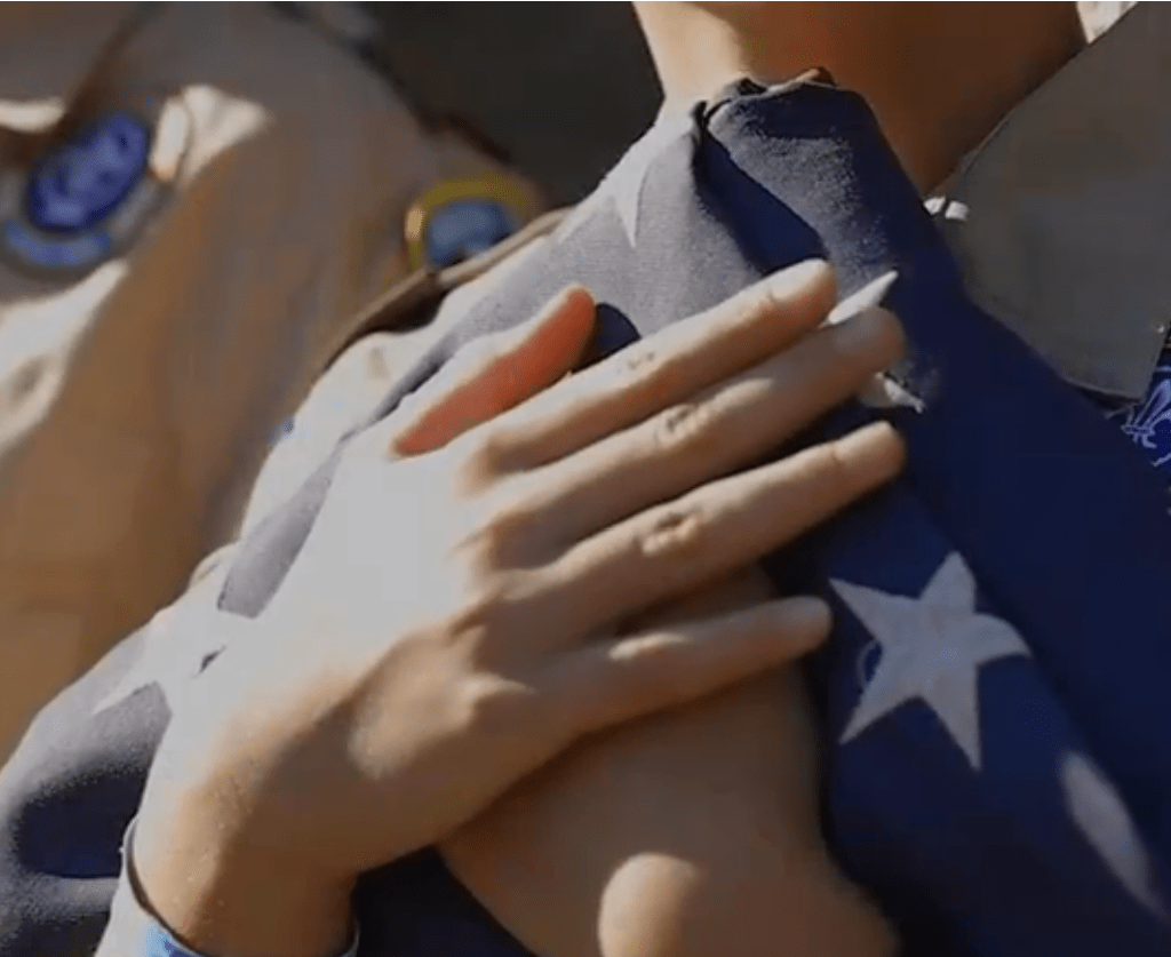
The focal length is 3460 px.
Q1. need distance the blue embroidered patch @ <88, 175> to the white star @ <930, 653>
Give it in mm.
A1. 429 mm

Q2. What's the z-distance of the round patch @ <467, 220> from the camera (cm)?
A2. 96 cm

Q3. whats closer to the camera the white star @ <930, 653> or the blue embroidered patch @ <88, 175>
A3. the white star

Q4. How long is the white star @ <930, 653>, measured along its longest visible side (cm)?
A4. 4 cm

